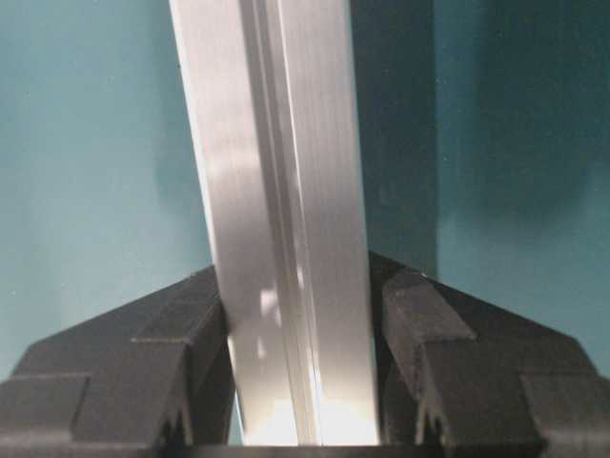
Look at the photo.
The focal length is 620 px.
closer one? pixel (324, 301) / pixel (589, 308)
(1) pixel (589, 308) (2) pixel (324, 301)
2

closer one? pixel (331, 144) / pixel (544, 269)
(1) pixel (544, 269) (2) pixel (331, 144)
2

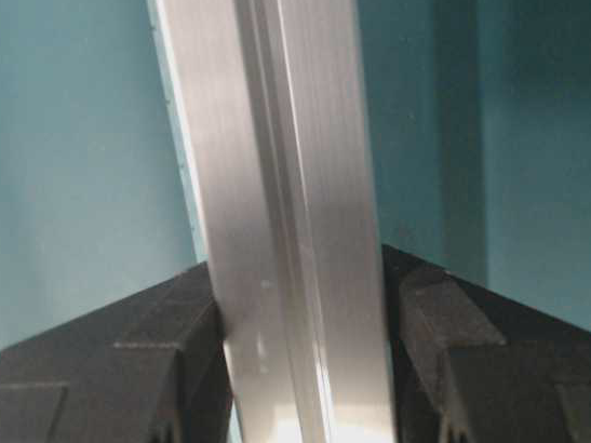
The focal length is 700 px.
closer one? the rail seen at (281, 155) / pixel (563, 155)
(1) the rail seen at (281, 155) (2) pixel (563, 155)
1

